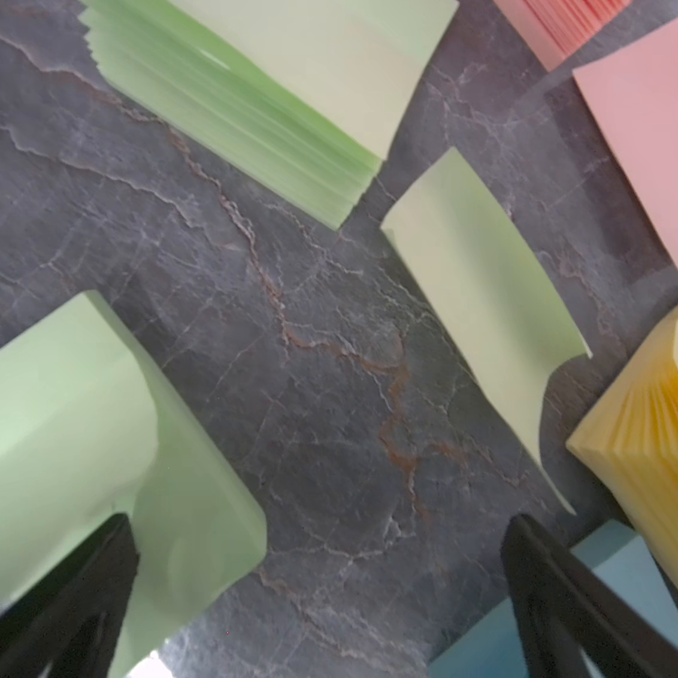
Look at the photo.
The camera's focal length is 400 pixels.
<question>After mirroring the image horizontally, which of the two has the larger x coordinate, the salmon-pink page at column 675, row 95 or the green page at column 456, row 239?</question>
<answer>the green page</answer>
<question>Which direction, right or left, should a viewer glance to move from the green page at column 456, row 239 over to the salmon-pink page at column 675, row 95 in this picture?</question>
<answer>right</answer>
